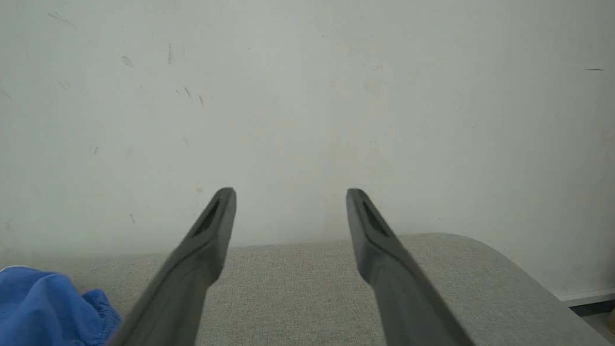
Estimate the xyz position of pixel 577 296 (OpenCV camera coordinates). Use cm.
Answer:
(62.3, 28.4, 68.3)

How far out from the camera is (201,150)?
466 mm

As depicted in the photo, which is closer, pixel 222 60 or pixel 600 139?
pixel 222 60

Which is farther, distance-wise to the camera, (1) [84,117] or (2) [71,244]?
(2) [71,244]

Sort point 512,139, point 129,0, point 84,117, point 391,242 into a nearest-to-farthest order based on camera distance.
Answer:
point 391,242
point 129,0
point 84,117
point 512,139

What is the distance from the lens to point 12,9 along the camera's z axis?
34.5cm

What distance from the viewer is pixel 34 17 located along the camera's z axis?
353 mm

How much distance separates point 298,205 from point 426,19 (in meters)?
0.36

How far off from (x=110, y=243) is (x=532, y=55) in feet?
2.58

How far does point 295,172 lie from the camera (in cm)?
50.1

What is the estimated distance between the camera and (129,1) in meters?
0.36

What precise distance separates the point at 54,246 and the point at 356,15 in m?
0.66

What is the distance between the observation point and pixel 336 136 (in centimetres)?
47.9

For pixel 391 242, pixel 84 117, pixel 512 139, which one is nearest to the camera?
pixel 391 242

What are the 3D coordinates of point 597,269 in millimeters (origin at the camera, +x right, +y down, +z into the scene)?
(653, 218, 663)

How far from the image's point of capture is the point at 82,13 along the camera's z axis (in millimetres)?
359

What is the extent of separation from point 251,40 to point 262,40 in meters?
0.01

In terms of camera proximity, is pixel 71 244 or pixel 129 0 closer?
pixel 129 0

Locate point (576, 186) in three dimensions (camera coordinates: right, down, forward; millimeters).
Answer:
(517, 25, 567)

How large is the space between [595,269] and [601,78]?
0.45m

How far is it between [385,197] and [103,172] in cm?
49.0

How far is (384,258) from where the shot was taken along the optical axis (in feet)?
0.25

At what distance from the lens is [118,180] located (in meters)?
0.47
